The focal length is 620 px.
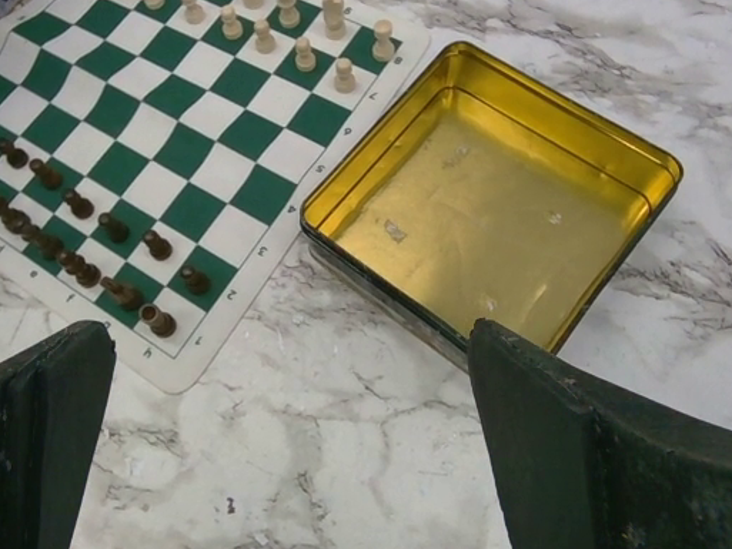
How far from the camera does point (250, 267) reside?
0.422 metres

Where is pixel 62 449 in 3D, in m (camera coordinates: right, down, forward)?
(-0.059, 0.034, 0.116)

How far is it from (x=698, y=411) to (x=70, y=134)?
0.476 meters

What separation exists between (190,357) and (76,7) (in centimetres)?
33.7

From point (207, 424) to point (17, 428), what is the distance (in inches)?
11.88

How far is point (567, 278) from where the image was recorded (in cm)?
41.1

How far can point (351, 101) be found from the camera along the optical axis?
18.39 inches

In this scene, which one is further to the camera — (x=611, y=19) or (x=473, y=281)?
(x=611, y=19)

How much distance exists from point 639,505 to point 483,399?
0.215ft

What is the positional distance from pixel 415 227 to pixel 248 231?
116 mm

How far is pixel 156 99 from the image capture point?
0.472 metres

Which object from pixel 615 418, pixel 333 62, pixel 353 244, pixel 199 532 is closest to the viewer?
pixel 615 418

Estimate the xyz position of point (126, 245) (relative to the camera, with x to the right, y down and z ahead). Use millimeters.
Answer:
(-173, -20, 431)

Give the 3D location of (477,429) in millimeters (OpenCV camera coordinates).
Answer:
(66, 93, 383)

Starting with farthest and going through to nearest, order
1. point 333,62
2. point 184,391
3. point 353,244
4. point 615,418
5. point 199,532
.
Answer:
point 333,62 → point 353,244 → point 184,391 → point 199,532 → point 615,418

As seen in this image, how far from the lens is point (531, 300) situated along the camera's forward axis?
0.406 metres

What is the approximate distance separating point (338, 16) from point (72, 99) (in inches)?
8.84

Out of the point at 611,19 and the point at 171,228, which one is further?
the point at 611,19

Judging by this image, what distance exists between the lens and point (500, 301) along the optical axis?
406mm

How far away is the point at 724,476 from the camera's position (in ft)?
0.201

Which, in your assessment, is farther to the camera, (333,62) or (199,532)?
(333,62)

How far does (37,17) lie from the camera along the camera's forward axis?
0.508 meters

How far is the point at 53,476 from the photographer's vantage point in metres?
0.112
